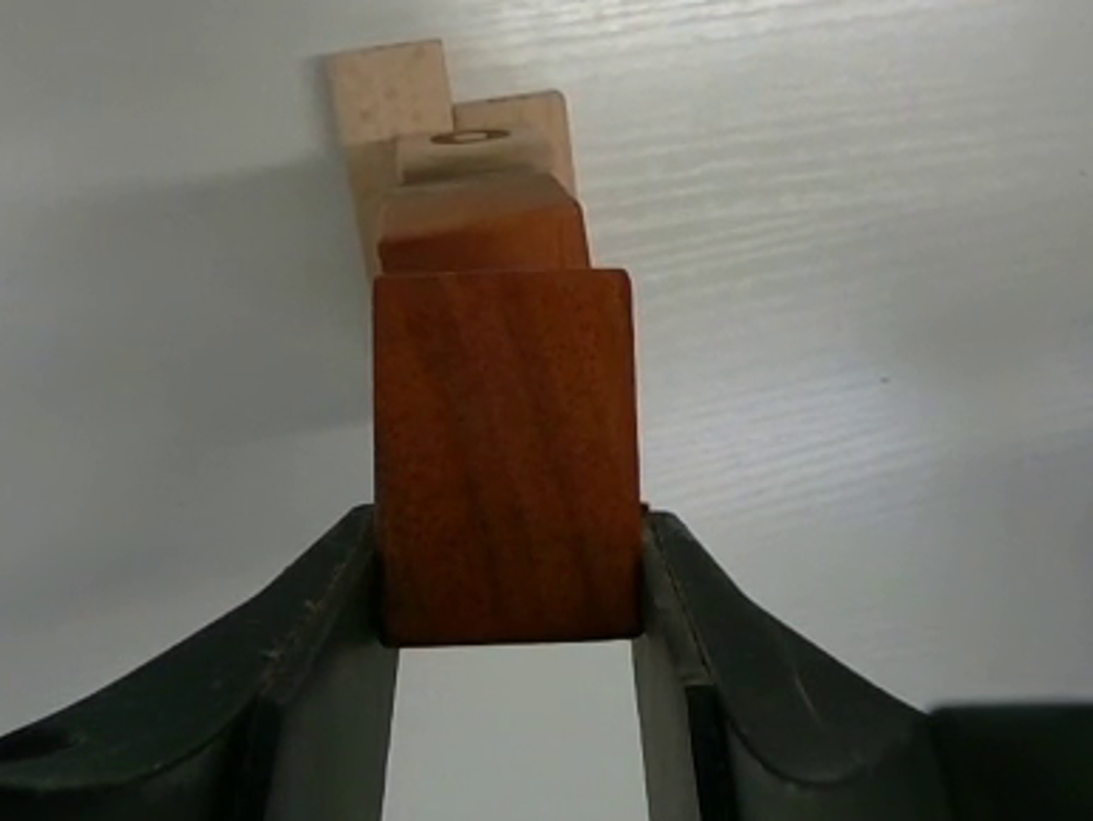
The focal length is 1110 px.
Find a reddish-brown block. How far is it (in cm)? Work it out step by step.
Position in the image: (502, 366)
Edges: (500, 274), (513, 642)
Apparent size = sqrt((513 - 500)^2 + (642 - 274)^2) = 368 px
True size: about 4.3 cm
Depth = focal length * true size / apparent size = 1110 * 4.3 / 368 = 13.0 cm
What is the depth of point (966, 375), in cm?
29.0
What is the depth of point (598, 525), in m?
0.128
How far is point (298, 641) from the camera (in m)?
0.097
